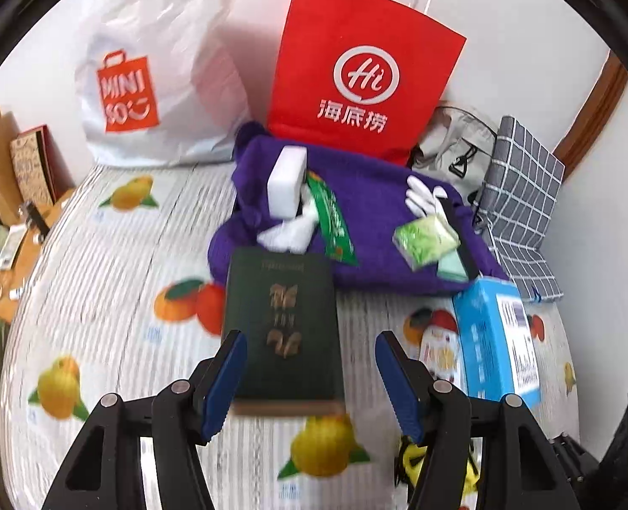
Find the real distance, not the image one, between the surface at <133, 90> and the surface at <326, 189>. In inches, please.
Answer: about 10.1in
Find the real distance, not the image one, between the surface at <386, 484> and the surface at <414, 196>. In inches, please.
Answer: about 13.9in
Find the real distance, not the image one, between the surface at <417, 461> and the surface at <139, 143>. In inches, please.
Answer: about 17.1in
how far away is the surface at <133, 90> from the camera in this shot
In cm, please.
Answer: about 17.9cm
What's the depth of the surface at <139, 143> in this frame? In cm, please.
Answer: about 24.3cm
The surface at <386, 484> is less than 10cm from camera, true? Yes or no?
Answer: no
